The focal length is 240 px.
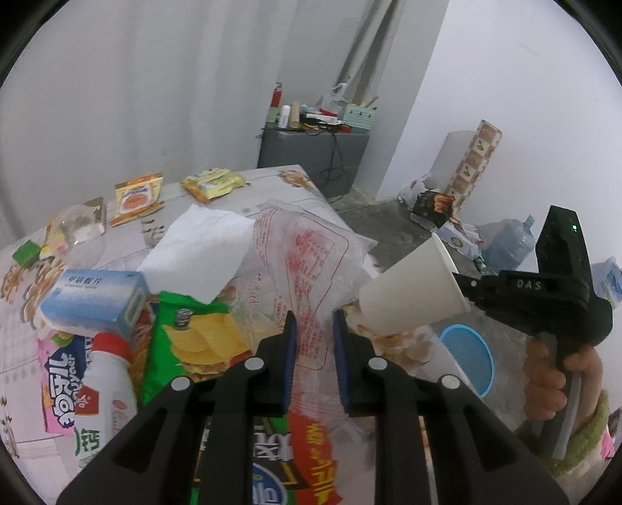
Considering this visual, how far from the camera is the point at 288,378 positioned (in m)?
0.08

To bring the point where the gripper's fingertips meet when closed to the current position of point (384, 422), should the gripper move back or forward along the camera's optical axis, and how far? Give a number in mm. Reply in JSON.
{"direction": "back", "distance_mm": 77}

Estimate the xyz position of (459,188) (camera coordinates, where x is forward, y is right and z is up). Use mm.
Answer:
(1277, 953, 465)

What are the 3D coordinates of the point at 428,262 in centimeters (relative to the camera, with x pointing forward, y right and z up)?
(18.8, 10.0, -0.1)

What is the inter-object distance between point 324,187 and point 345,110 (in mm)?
435

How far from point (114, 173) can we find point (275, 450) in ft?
3.36

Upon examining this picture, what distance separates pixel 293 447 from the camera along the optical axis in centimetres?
13.0

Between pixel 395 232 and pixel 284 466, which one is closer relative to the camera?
pixel 284 466

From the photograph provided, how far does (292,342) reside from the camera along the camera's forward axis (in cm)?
10.1

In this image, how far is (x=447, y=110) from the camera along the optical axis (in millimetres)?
1143

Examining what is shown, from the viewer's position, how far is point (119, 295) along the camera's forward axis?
0.555ft

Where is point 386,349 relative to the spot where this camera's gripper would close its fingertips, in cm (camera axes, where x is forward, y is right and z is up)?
(11.2, 8.3, -6.3)

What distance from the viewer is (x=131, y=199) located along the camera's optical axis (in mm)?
297

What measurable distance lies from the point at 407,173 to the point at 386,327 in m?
1.46

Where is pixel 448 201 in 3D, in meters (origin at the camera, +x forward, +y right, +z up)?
(1.252, 0.836, 0.364)

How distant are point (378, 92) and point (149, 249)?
1391 mm

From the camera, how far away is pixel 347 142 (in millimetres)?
1081

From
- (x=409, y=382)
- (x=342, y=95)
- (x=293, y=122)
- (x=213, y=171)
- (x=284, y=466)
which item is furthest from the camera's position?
(x=342, y=95)

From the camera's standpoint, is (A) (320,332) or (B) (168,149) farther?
(B) (168,149)

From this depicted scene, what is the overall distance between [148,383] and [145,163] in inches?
35.75

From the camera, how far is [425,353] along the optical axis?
24.6 cm

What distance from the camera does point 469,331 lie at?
628 millimetres

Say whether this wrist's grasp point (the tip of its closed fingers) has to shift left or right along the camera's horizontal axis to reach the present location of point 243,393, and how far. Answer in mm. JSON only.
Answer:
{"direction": "left", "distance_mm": 21}

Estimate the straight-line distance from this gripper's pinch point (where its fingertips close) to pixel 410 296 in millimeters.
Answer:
116

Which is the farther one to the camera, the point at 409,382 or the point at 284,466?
the point at 284,466

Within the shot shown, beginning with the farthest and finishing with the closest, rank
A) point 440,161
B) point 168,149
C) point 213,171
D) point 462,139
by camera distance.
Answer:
point 440,161, point 462,139, point 168,149, point 213,171

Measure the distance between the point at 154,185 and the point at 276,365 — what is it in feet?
1.28
